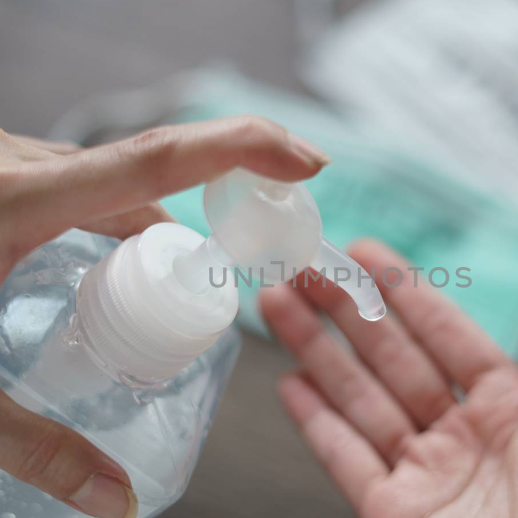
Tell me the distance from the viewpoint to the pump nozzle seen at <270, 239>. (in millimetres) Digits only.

227

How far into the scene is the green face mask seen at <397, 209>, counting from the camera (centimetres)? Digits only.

44.1

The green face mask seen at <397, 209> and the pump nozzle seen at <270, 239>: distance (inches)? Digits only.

8.6

